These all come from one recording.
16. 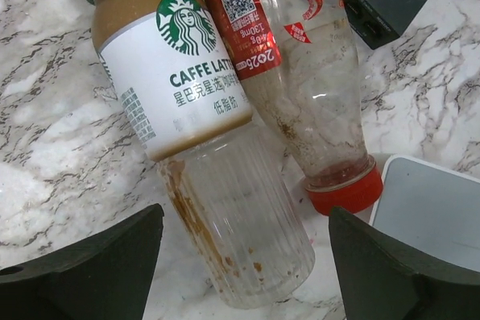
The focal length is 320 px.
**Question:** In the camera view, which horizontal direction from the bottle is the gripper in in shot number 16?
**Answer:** right

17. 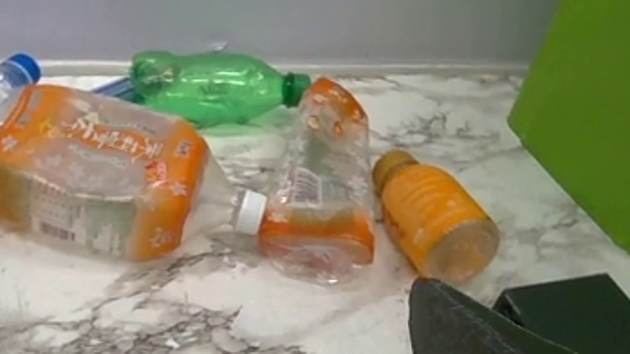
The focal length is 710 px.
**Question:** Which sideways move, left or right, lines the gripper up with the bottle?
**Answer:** right

